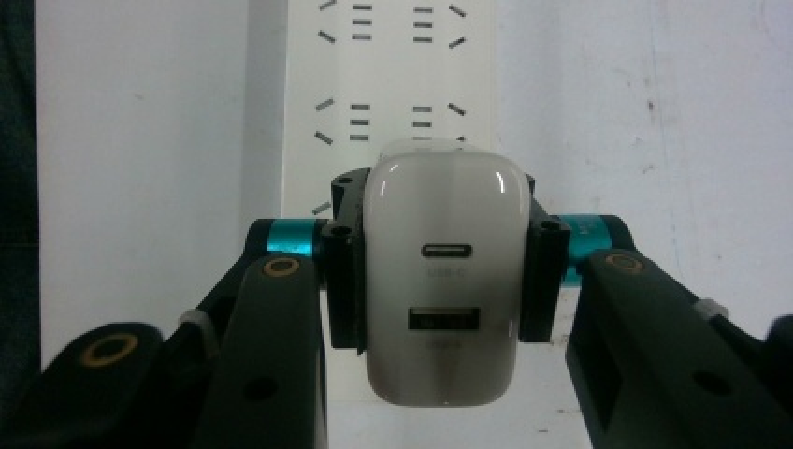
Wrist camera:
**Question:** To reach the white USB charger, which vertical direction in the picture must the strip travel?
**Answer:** Down

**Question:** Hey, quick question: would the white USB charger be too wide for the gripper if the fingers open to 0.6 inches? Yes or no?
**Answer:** Yes

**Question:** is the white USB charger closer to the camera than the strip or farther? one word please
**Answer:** Closer

